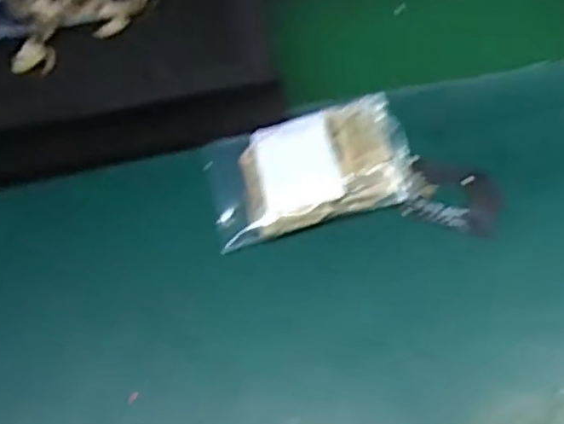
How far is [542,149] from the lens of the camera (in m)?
0.402

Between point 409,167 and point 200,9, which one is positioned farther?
point 200,9

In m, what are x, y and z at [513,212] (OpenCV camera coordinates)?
(0.155, 0.000, 0.389)

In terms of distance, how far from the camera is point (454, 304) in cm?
38.0

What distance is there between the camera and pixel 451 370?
1.207ft

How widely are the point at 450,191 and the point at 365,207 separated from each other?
0.059 m

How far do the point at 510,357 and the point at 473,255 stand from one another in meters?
0.070

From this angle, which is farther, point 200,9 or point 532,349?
point 200,9

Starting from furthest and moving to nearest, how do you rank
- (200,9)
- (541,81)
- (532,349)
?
(200,9) → (541,81) → (532,349)

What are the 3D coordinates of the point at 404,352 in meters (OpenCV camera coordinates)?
(0.079, 0.090, 0.373)

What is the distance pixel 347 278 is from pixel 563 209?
15.6 centimetres

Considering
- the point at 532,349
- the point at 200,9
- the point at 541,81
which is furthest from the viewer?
the point at 200,9

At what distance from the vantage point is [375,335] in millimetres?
376

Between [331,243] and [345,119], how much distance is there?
0.087m

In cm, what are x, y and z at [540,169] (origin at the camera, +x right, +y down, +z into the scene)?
(17.8, -2.9, 39.9)

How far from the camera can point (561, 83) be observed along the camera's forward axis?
0.411 metres

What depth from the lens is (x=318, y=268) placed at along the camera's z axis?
387mm

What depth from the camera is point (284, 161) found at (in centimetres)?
39.5

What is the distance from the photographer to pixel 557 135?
0.404m

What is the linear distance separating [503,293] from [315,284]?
0.124 metres

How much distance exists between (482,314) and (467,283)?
0.022m

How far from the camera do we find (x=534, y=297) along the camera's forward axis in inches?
14.99

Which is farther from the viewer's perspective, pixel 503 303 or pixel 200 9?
pixel 200 9
